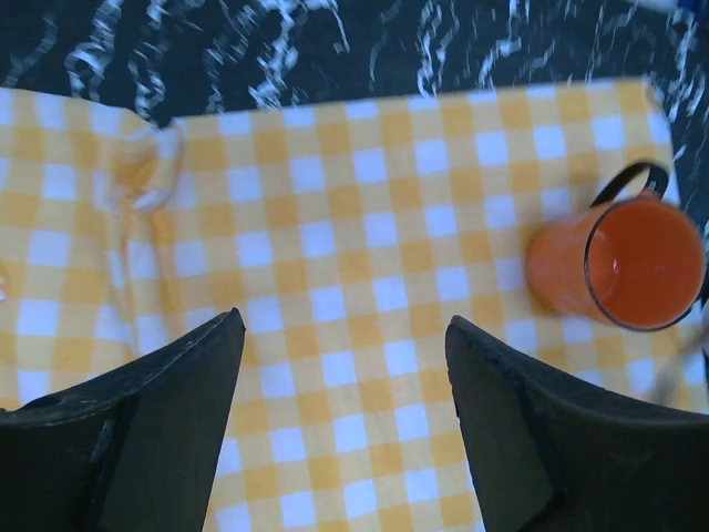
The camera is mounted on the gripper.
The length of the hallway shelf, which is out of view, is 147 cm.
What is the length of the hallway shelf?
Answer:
The hallway shelf is 147 cm long.
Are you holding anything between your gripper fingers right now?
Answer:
No, there is nothing held between my gripper fingers.
What is the depth value of the spot at pixel (494, 143) (centimetres)? Digits only.
Answer:
35.6
What's the range from the camera to the spot at pixel (596, 329) (centimetres)? Digits only.
Answer:
36.0
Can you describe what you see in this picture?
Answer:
An orange mug with a dark handle sits on a yellow and white checkered cloth spread over a dark marbled surface, with two black gripper fingers in the foreground.
distance from camera to the orange cup at (620, 272) (centimetres)? Digits only.
Answer:
35.4
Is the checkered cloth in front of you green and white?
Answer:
No, it's yellow and white.
